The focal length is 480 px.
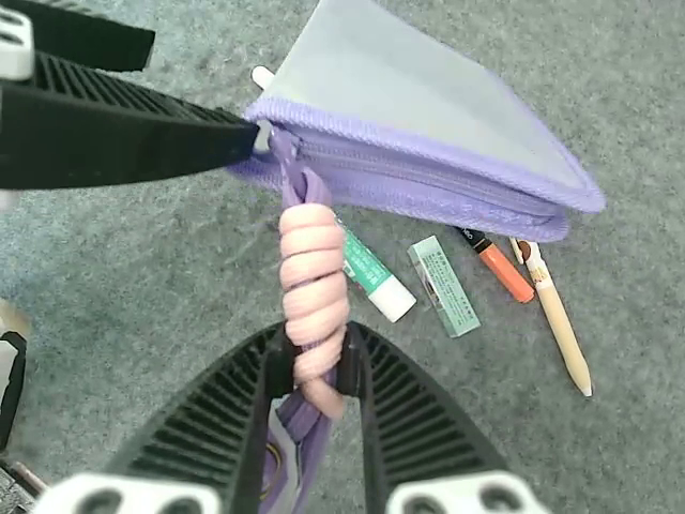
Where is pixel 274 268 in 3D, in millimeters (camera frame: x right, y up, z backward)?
(-47, -6, -288)

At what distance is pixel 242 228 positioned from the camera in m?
0.29

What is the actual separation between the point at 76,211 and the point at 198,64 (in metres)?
0.12

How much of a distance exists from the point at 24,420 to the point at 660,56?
0.47 metres

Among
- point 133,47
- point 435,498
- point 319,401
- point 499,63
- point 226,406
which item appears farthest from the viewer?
point 499,63

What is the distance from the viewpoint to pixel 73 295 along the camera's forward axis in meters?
0.27

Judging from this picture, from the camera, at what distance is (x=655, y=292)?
1.011 feet

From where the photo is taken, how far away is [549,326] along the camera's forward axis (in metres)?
0.30

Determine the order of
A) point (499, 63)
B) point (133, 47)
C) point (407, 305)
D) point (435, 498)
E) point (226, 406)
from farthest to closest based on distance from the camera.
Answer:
1. point (499, 63)
2. point (407, 305)
3. point (133, 47)
4. point (226, 406)
5. point (435, 498)

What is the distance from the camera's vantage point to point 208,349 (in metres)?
0.27

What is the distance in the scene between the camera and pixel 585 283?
12.01 inches

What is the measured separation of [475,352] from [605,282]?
0.320ft

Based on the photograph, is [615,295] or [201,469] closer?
[201,469]

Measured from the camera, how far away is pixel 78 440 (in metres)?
0.26

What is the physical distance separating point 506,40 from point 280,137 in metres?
0.26

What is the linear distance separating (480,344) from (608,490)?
108 mm

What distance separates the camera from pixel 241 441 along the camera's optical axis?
87 mm

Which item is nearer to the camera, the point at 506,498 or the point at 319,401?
the point at 506,498

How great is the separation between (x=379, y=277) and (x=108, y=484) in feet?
0.69

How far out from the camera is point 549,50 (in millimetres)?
346

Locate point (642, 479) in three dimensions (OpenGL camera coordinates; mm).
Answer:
(167, -128, -279)

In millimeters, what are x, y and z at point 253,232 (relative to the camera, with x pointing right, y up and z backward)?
(-60, 15, -292)

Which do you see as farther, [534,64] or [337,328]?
[534,64]
